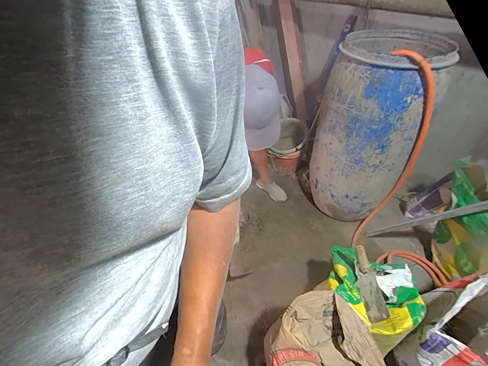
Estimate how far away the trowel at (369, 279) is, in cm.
87.7
